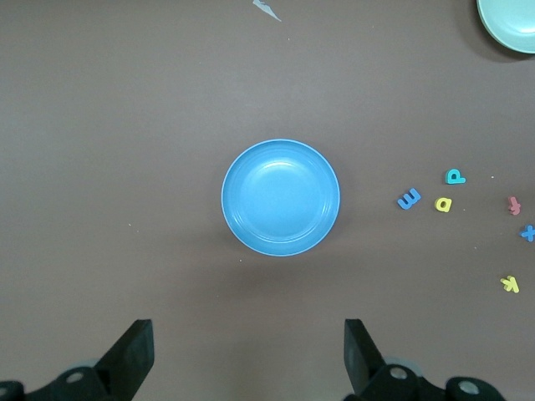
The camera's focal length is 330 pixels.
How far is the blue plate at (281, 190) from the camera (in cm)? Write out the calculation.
Real size ≈ 19.6 cm
Opposite edges: (221, 197), (339, 197)
Apparent size = 339 - 221 = 118 px
Distance = focal length × real size / apparent size = 330 × 19.6 / 118 = 54.8 cm
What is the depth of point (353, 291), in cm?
59.0
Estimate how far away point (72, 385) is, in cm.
9.9
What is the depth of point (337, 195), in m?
0.54
